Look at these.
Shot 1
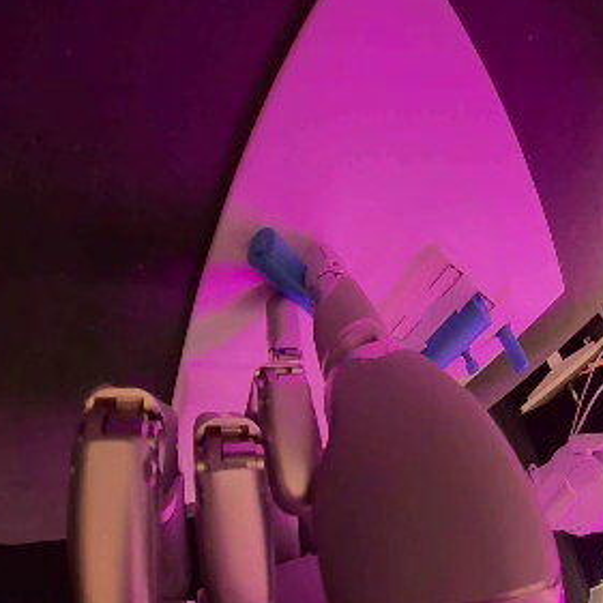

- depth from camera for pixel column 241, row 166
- approximately 9.7 centimeters
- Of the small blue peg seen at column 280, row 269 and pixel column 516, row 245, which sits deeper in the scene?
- pixel column 516, row 245
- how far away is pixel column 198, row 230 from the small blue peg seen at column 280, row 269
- approximately 3.4 centimeters
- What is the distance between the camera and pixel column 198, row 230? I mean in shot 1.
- approximately 10.9 centimeters
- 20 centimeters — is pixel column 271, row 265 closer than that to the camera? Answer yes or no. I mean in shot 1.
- yes
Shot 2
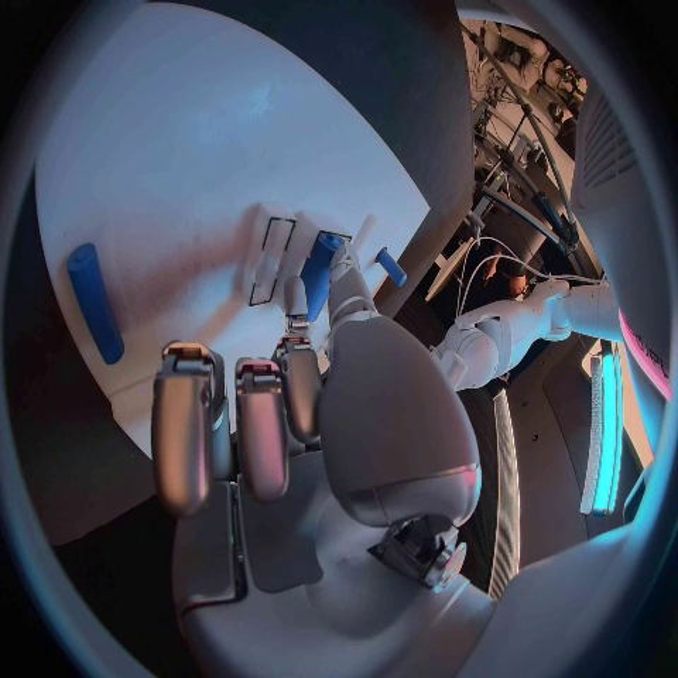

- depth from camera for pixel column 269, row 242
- approximately 10.2 centimeters
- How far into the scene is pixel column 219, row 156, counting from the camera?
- approximately 6.0 centimeters
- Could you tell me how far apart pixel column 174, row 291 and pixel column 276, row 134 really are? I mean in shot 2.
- approximately 8.6 centimeters
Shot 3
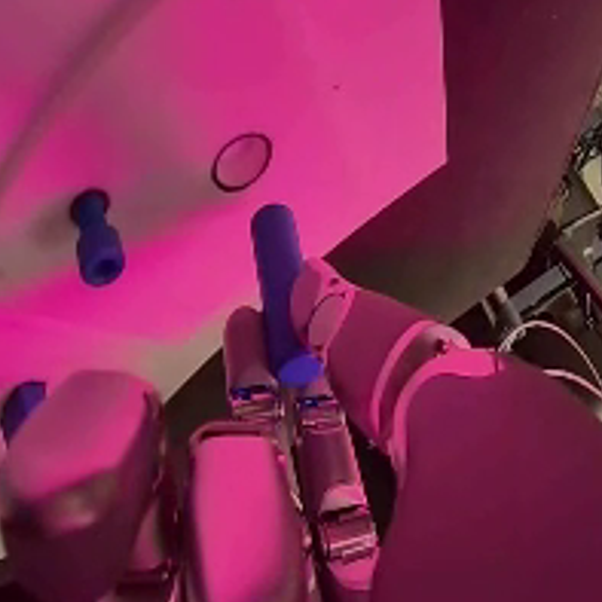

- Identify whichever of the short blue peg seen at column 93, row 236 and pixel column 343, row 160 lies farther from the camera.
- pixel column 343, row 160
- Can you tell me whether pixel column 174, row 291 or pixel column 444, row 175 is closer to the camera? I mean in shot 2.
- pixel column 174, row 291
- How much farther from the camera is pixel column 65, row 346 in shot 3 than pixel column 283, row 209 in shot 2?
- 5.9 centimeters
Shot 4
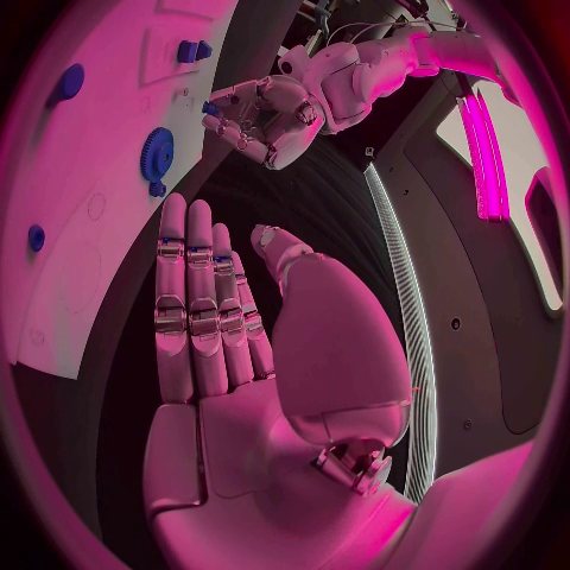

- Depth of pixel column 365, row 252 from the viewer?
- approximately 136.8 centimeters
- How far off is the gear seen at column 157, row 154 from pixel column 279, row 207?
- approximately 79.8 centimeters
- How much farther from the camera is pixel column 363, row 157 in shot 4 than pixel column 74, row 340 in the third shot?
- 218.4 centimeters
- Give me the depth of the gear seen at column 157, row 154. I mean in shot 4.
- approximately 14.0 centimeters
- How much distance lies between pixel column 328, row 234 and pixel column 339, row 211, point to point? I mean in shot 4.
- approximately 38.1 centimeters
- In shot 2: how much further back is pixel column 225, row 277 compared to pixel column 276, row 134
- approximately 3.5 centimeters
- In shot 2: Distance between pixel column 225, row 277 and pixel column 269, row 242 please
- approximately 3.4 centimeters
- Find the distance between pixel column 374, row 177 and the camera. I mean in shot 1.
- approximately 11.5 centimeters
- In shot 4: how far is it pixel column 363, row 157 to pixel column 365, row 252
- approximately 202.7 centimeters
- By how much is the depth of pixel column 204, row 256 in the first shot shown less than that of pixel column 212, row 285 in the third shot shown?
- 7.9 centimeters
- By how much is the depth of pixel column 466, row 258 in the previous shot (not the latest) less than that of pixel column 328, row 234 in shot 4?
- 70.2 centimeters
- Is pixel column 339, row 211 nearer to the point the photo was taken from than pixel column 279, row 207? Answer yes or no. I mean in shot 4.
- no
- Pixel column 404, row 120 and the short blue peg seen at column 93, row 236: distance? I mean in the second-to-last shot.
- approximately 13.3 centimeters
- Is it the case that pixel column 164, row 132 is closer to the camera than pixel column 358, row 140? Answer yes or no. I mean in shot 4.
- yes
